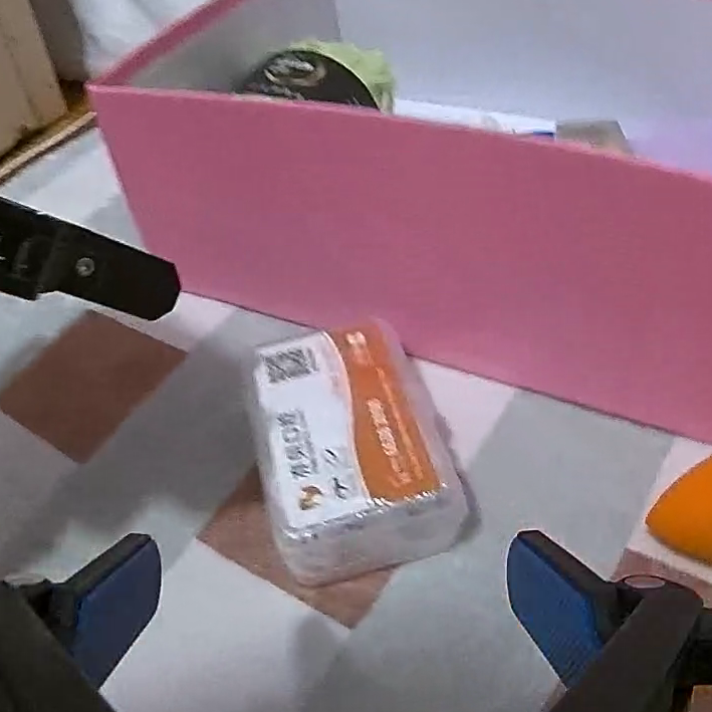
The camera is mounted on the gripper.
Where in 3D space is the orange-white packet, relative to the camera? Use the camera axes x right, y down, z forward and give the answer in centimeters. (0.6, 2.4, 23.7)
